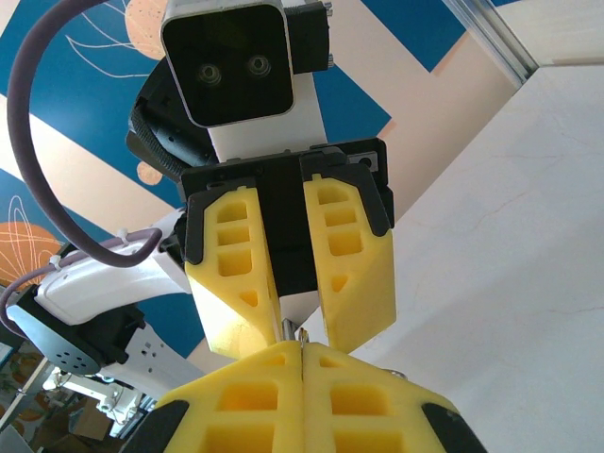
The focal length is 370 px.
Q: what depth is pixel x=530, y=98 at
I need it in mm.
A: about 640 mm
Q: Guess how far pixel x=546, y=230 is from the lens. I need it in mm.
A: about 461 mm
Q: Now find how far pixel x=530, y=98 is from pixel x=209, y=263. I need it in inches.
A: about 28.2 in
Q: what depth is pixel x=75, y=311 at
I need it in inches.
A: about 14.3 in
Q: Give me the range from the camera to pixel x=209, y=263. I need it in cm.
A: about 11.7 cm
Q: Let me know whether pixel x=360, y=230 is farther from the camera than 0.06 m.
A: yes
